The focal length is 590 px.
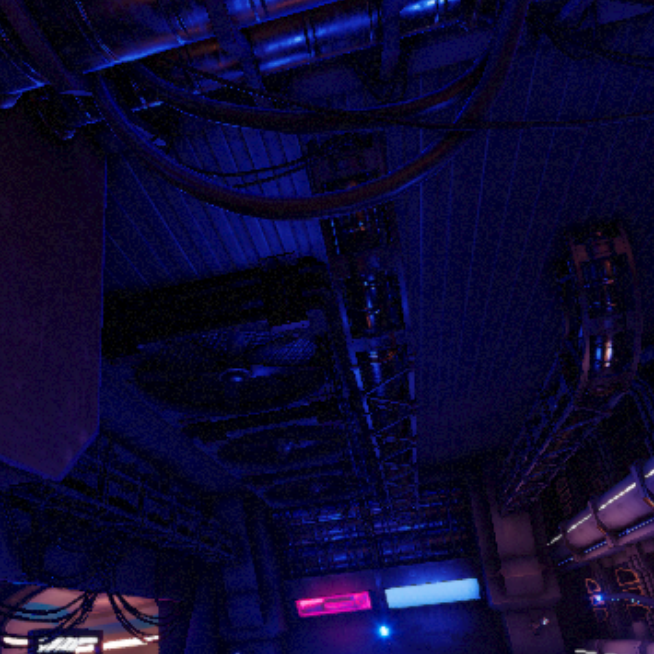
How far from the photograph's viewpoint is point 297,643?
1158 inches

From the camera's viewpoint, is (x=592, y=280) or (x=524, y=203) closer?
(x=524, y=203)

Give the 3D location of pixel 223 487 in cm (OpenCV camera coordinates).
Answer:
(-490, 755, 2672)

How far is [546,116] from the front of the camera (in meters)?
9.73

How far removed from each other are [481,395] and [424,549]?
13.1 meters

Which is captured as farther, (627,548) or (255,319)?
(627,548)

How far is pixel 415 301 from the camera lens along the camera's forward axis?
46.3 feet

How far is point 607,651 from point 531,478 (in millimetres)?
8231

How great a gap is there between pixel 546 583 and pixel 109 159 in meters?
26.0

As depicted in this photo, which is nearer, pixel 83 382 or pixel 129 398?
pixel 83 382

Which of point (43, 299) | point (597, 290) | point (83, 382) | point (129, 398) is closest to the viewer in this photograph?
point (43, 299)

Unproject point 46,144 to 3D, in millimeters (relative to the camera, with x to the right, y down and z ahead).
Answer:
(-3231, -2072, 6636)

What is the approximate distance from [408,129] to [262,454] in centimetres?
1413

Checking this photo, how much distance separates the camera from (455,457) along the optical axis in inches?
1070

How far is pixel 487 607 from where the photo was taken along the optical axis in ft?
95.8

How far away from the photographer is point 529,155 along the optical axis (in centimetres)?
1043

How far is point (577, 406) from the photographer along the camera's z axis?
1378cm

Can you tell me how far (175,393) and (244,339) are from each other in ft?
11.3

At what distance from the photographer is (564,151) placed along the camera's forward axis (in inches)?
413

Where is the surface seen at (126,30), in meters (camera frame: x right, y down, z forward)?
(-1.73, -2.50, 5.05)

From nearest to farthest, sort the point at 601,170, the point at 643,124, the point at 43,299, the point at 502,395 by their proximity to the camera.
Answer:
the point at 43,299 → the point at 643,124 → the point at 601,170 → the point at 502,395

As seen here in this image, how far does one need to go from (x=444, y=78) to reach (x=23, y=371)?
6.87 meters

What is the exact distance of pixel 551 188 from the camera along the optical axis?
1129 cm
